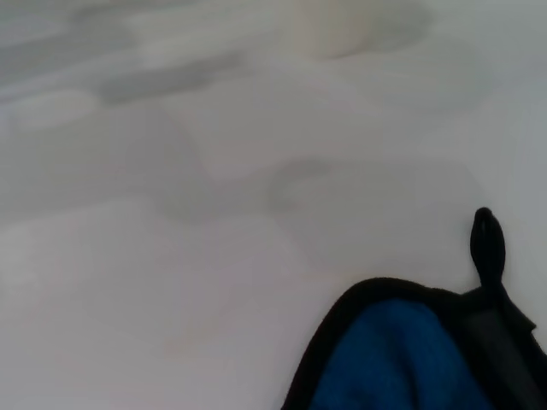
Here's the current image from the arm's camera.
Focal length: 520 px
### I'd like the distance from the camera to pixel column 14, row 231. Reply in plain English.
Its depth is about 22.2 centimetres.

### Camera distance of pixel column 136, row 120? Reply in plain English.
Maybe 24.5 centimetres.

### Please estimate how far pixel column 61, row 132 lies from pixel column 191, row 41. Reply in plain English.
roughly 7.8 centimetres

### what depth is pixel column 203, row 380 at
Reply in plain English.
Depth: 19.6 centimetres.

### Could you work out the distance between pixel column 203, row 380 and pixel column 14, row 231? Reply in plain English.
Close to 10.4 centimetres.

